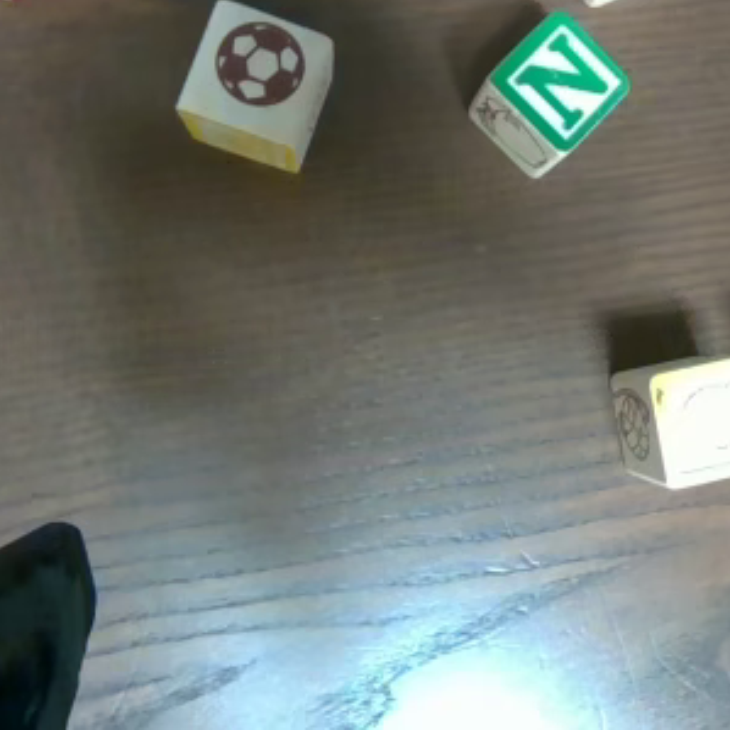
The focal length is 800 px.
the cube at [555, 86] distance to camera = 21 centimetres
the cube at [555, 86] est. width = 4 centimetres
